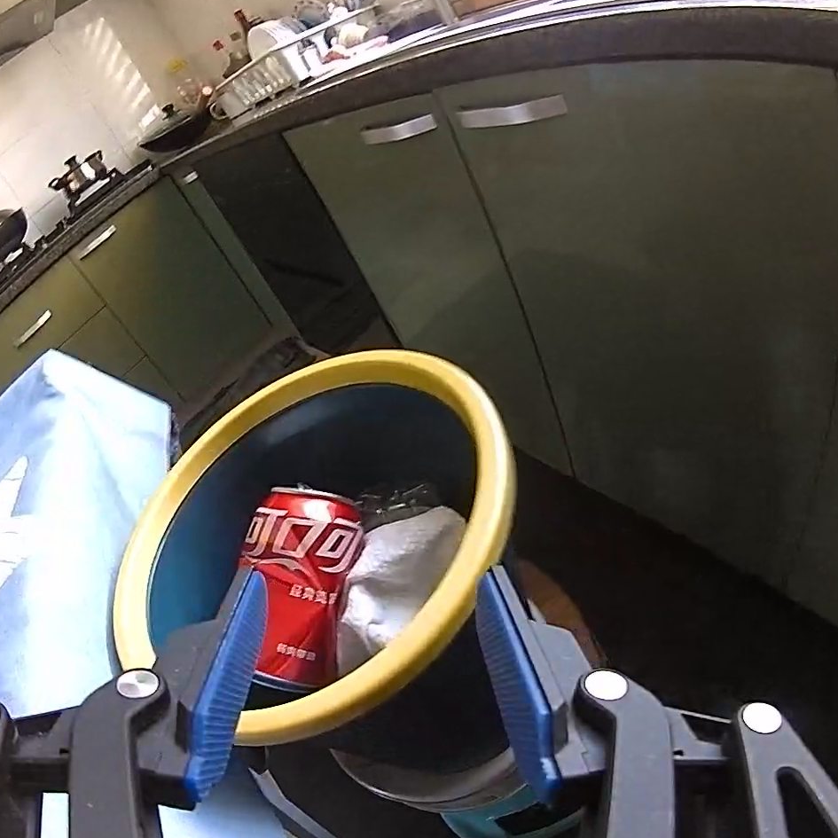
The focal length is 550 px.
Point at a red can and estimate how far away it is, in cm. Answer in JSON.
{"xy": [304, 536], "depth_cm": 29.2}
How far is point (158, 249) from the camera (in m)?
1.527
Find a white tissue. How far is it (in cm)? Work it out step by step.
Location: (408, 556)
Edges: (338, 655), (436, 507)
Apparent size = √((436 - 338)² + (655 - 507)²) = 178 px
True size ≈ 9.7 cm
Distance from the camera = focal length · true size / apparent size = 550 · 9.7 / 178 = 30.0 cm
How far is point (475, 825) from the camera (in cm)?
47.5
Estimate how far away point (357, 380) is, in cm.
33.4
